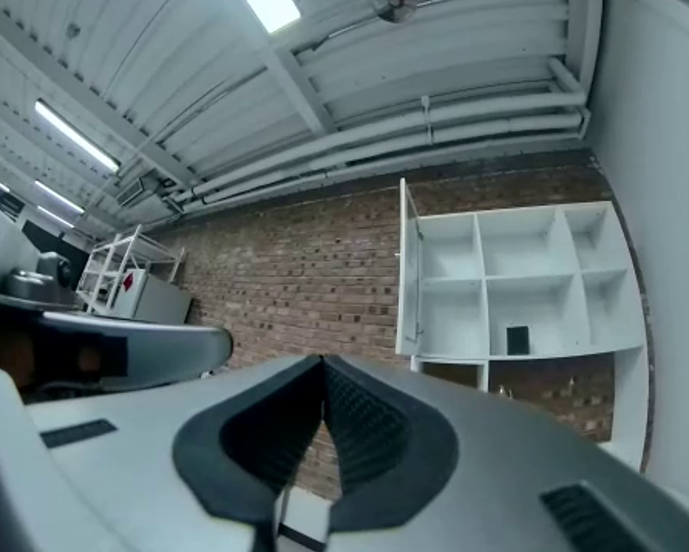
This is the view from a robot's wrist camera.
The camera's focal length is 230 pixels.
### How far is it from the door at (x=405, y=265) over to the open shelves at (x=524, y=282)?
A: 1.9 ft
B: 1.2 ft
A

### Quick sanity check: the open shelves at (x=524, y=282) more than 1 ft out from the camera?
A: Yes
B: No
A

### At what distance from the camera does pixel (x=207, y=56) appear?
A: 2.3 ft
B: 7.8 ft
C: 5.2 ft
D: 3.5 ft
D

